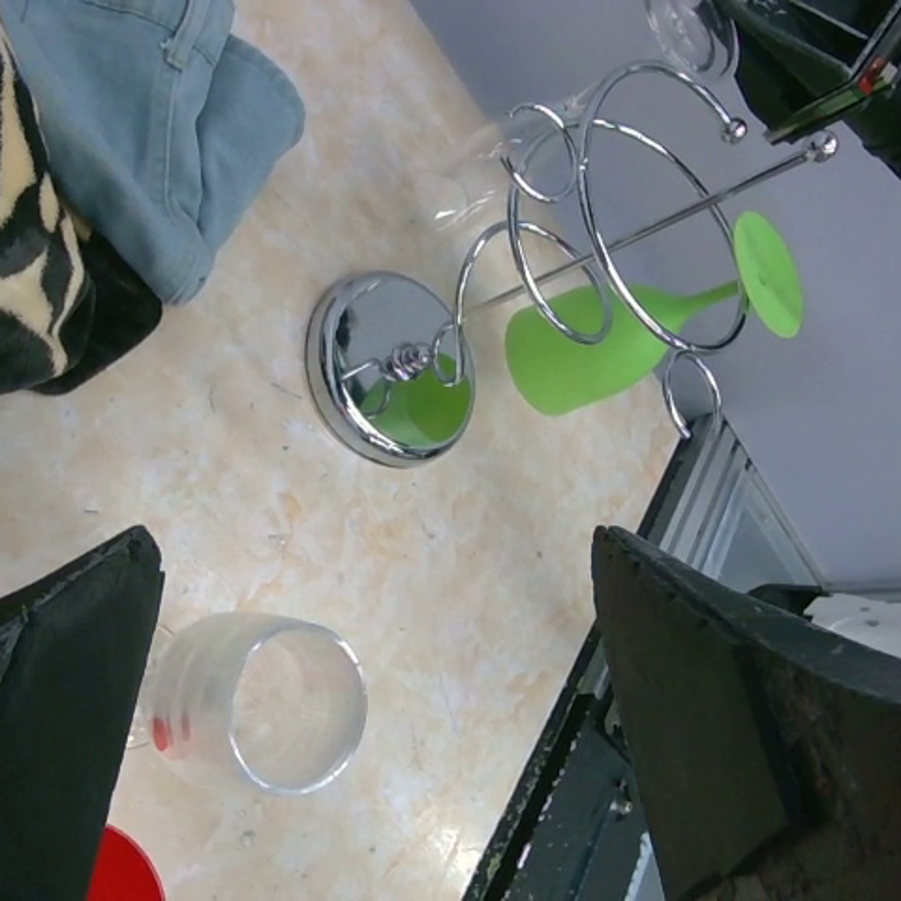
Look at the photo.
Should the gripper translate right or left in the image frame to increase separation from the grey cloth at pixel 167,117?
right

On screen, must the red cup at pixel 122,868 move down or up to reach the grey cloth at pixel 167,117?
up

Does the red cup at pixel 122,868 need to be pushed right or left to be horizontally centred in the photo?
right

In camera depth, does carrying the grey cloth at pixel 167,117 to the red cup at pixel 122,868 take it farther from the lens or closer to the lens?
closer

